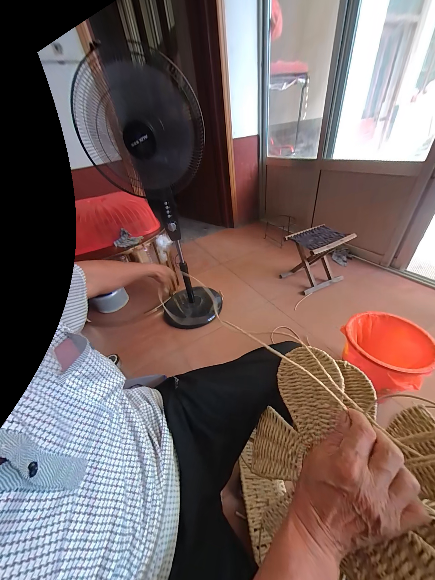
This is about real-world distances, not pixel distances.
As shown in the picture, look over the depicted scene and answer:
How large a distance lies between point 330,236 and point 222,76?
3.562 feet

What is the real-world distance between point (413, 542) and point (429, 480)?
116 mm

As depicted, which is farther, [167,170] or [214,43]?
[214,43]

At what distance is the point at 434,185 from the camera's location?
3.619 ft

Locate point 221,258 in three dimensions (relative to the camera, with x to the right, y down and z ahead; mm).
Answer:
(38, -275, 1775)

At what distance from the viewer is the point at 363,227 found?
1.409 meters

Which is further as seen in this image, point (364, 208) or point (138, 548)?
point (364, 208)

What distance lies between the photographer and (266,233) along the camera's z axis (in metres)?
1.930

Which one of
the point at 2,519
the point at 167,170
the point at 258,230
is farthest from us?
the point at 258,230

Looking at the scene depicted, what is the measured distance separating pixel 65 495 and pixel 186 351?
888mm

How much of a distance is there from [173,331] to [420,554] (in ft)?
3.518

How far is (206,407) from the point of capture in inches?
15.64

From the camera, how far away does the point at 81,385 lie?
0.812ft

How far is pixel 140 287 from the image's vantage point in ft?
4.820

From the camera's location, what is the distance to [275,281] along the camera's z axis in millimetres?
1444

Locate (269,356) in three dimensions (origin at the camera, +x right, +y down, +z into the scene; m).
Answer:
(0.108, 0.139, 0.423)

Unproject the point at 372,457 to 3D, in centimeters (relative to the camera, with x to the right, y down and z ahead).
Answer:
(17.4, 18.8, 22.9)

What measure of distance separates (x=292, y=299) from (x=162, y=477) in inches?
43.43

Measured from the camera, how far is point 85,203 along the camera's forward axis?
1.129 meters

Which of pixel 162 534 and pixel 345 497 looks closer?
pixel 345 497

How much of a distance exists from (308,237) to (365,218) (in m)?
0.485

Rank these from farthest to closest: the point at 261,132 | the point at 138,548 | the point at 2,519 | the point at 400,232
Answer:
the point at 261,132 → the point at 400,232 → the point at 138,548 → the point at 2,519

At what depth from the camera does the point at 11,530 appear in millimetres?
168
